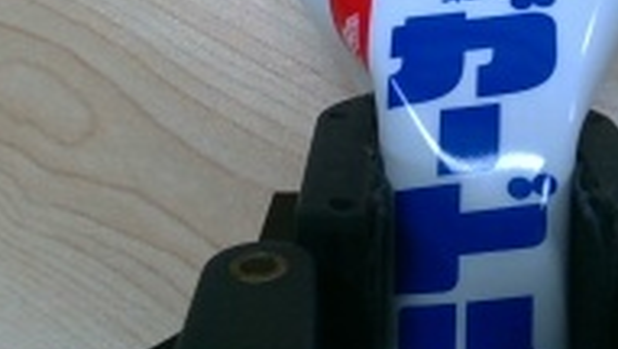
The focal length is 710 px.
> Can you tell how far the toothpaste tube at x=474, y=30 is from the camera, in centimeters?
It's about 8.4 centimeters away.
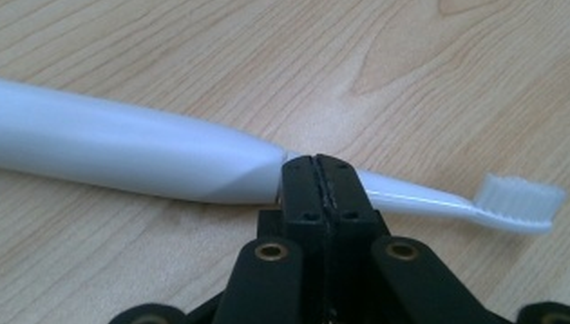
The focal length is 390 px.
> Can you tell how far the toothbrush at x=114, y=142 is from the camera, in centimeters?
It's about 10.9 centimeters away.
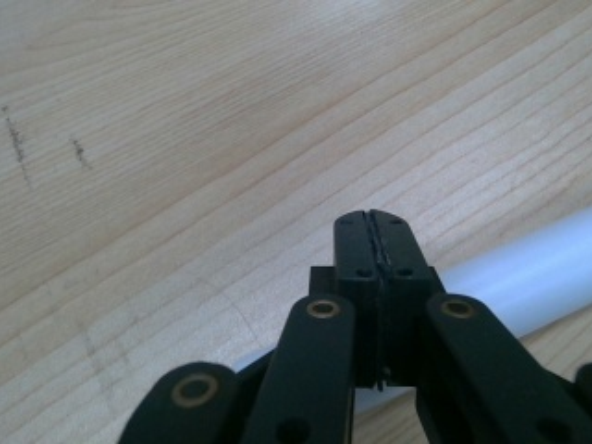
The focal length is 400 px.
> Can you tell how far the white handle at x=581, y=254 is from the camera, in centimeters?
It's about 11.4 centimeters away.
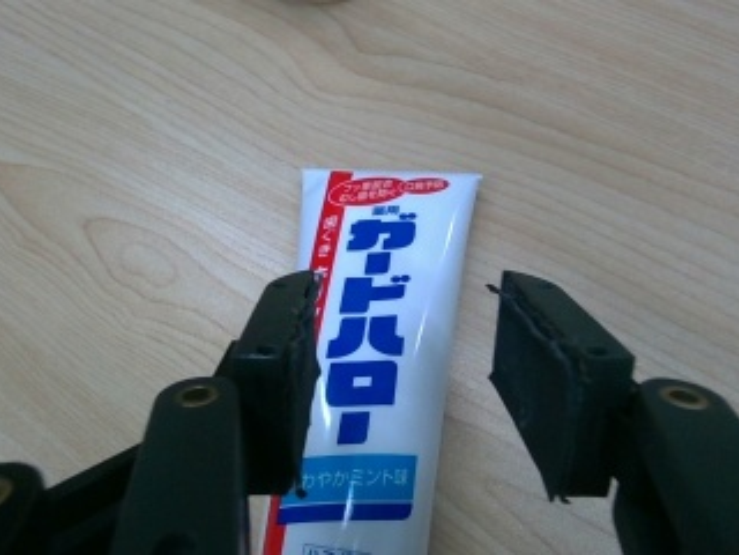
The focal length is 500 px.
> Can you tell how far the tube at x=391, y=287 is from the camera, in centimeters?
It's about 14.2 centimeters away.
